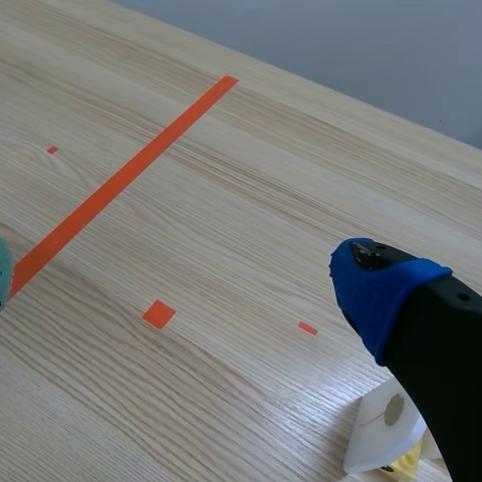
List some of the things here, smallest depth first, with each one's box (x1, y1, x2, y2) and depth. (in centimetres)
1. white object: [343, 379, 427, 474]; 22.9 cm
2. orange tape square: [143, 300, 176, 329]; 31.1 cm
3. orange tape strip: [9, 76, 237, 297]; 34.5 cm

